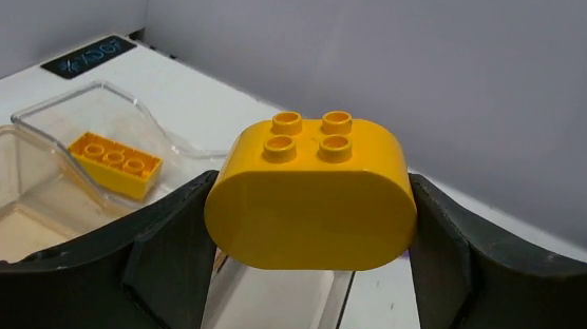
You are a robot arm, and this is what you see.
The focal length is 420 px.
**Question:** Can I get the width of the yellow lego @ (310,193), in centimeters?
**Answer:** about 6 centimeters

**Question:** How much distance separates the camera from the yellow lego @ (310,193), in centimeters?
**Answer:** about 11 centimeters

